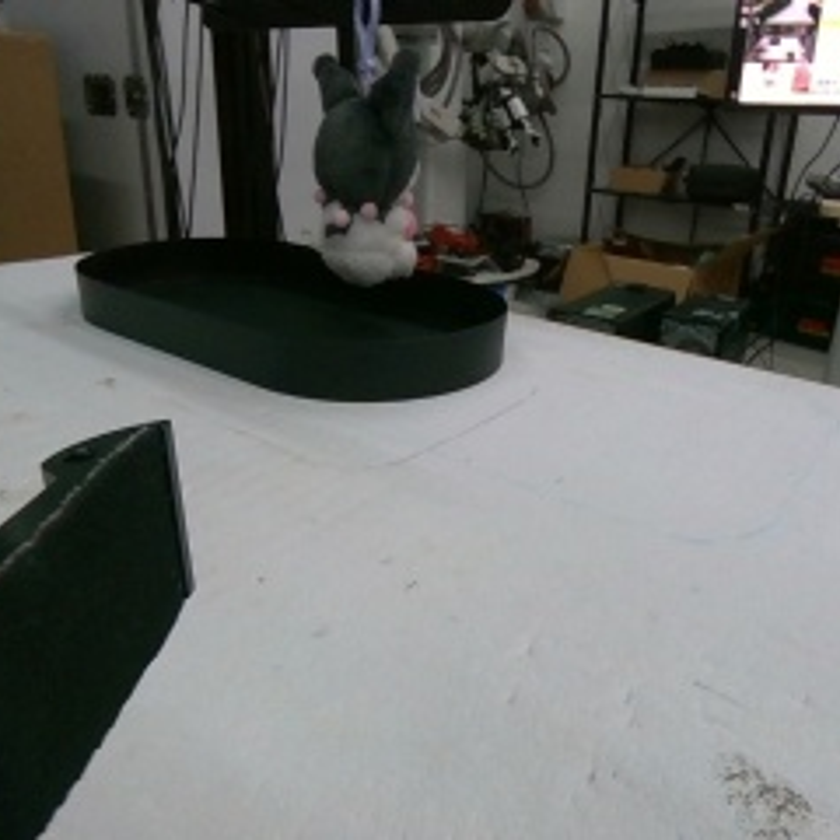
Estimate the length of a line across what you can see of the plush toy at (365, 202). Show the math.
True size ≈ 10.7 cm
Opposite edges: (365, 92), (365, 285)
Size in the image = 285 - 92 = 193 px
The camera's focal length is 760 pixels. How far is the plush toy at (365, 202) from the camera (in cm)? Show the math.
Depth = focal length × true size / size in the image = 760 × 10.7 / 193 = 42.1 cm
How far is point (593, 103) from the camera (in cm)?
302.2
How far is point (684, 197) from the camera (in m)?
2.849
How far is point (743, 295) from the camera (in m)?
2.772
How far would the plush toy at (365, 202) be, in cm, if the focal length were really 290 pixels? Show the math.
Depth = focal length × true size / size in the image = 290 × 10.7 / 193 = 16.1 cm
